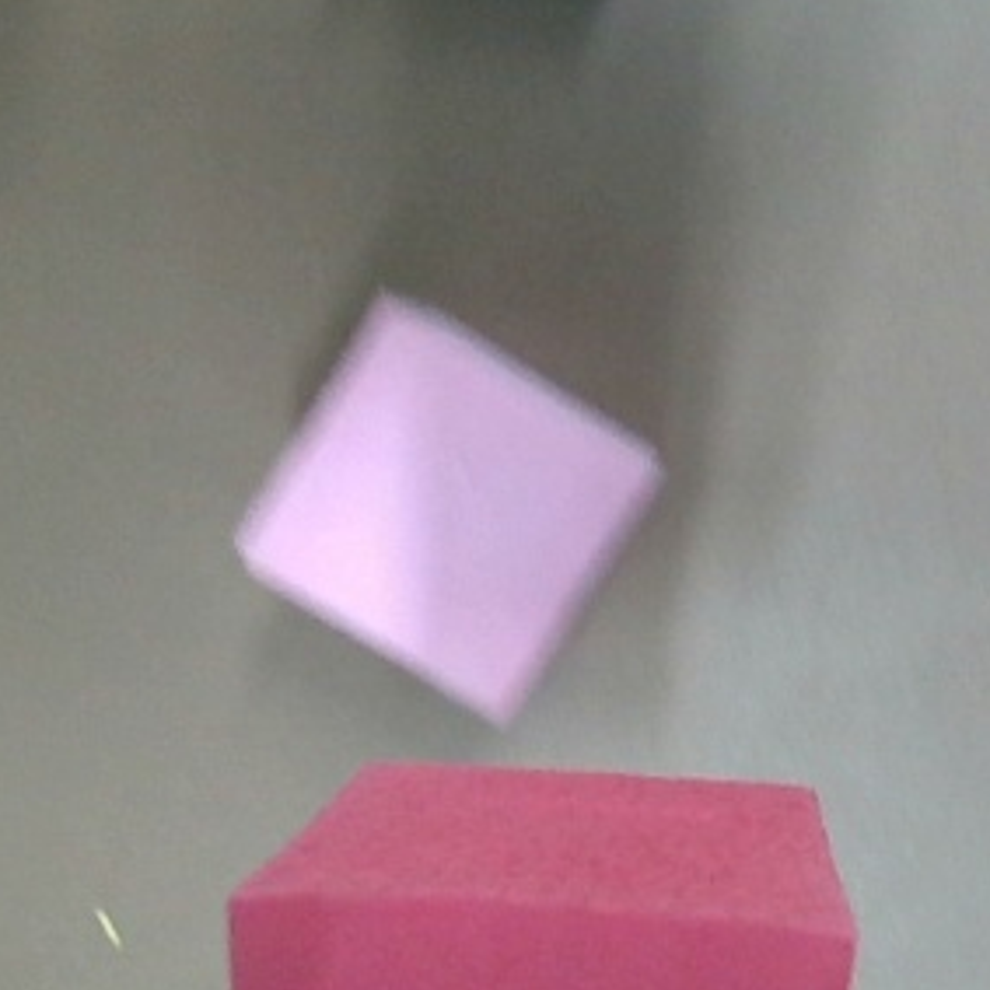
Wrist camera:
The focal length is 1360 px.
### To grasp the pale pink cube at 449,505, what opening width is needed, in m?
0.065 m

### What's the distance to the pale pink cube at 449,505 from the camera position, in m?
0.268 m

